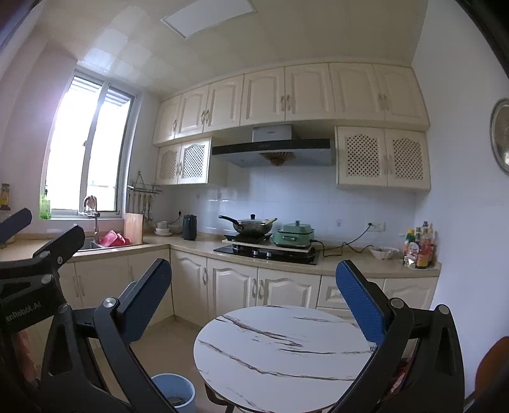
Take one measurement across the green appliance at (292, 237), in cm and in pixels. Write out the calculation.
True span ≈ 16.9 cm
Endpoints: (292, 247), (294, 222)
Span in the image = √((294 − 292)² + (247 − 222)²) = 25 px
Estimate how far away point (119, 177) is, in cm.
171.8
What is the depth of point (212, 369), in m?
0.362
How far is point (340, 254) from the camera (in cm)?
138.3
